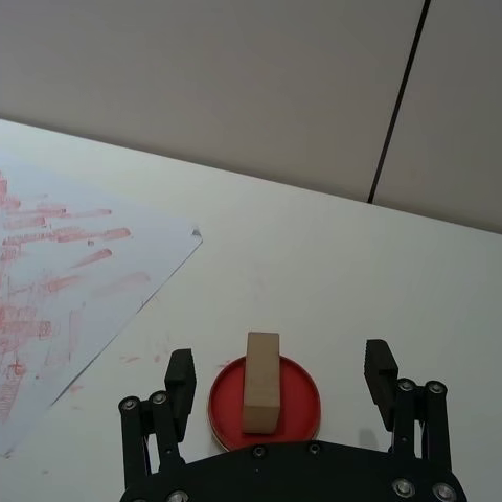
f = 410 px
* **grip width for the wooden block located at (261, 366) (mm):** 18
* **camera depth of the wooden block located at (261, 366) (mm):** 220
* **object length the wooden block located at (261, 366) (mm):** 53
